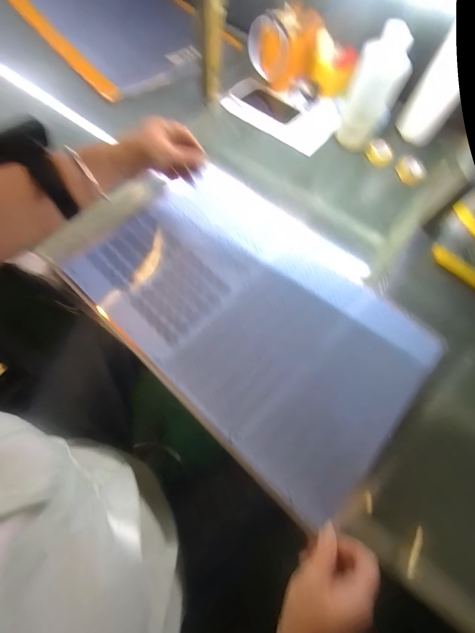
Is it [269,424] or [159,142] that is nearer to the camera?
[269,424]

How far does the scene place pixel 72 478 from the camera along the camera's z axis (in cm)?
22.7

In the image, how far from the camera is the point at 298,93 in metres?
0.581

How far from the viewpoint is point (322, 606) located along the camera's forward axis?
0.837 feet

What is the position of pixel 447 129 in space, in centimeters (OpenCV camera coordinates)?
(42.5, -37.7, 55.0)

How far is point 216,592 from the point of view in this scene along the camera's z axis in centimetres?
42.3

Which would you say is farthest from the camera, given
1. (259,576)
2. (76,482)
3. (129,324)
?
(259,576)

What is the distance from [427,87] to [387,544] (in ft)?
2.476

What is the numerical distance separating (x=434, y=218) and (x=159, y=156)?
0.471 m

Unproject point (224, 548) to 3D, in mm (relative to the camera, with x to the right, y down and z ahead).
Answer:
(-23, 405, 475)

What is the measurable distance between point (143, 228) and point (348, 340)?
35.3 centimetres

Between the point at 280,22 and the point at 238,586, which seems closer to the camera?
the point at 238,586

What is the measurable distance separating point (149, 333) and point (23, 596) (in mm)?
265

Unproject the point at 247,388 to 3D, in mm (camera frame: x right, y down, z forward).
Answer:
(13, 95, 361)

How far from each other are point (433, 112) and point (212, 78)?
1.446 ft

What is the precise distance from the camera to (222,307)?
0.397 meters

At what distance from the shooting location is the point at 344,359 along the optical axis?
36.7 centimetres

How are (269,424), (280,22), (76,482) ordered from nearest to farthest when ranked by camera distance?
(76,482) → (269,424) → (280,22)

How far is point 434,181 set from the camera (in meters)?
0.514

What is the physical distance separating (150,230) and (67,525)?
37.0cm

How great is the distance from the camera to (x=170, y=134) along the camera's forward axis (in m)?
0.389

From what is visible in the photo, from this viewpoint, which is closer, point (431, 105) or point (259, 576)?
point (259, 576)

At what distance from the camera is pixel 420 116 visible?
0.554 metres
